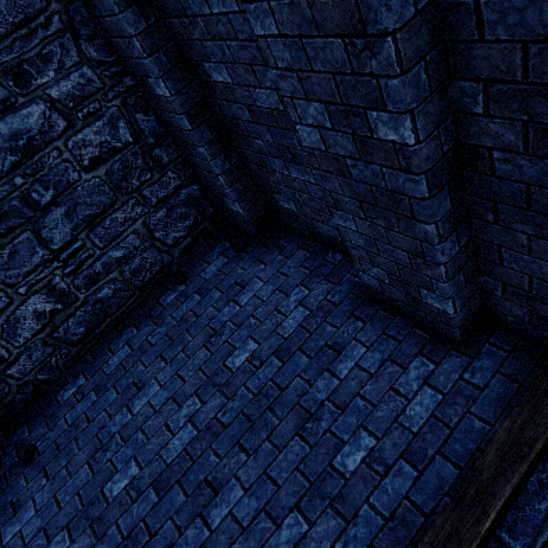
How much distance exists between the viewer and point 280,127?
3663 mm

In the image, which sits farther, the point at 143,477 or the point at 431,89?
the point at 143,477

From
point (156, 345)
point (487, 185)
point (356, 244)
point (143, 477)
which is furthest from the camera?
point (156, 345)

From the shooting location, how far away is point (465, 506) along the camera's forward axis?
2758 mm

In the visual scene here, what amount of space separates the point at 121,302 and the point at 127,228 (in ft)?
2.99

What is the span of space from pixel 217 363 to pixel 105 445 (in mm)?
1301

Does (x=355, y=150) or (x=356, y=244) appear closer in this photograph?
(x=355, y=150)

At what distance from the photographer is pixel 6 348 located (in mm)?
4755

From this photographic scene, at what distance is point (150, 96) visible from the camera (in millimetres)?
4475

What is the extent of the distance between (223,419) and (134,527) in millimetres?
1063

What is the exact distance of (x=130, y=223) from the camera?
506 centimetres

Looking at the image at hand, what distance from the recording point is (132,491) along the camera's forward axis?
3900 millimetres

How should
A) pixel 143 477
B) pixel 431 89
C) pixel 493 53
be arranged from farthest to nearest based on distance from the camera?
pixel 143 477, pixel 431 89, pixel 493 53

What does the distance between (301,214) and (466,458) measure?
273cm

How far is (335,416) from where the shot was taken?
3.56 meters

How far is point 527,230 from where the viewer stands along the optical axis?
2.46m

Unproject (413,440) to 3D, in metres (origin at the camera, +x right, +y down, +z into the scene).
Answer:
(1.01, 1.20, 3.19)

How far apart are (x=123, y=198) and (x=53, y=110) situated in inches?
42.1

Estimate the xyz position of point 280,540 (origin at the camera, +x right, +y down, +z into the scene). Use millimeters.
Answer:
(50, 1859, 3149)

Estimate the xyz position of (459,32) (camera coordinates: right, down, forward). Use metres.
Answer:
(0.82, -1.06, 1.90)

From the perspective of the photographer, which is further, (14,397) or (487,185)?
(14,397)

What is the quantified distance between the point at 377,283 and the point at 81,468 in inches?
128

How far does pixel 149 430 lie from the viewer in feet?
13.9
